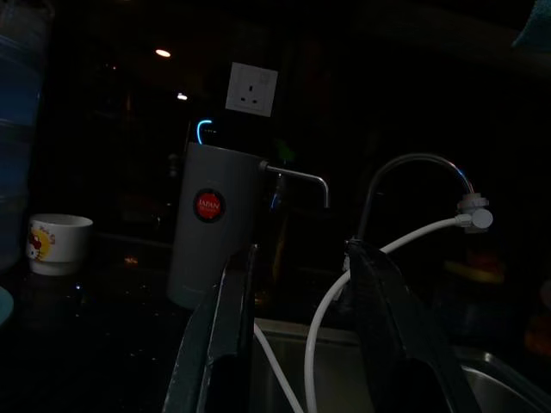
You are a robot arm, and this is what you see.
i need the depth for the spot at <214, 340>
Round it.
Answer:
About 7 centimeters.
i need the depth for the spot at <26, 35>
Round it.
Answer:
About 48 centimeters.
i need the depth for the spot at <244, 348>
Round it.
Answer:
About 7 centimeters.
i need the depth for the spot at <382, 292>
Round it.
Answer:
About 8 centimeters.
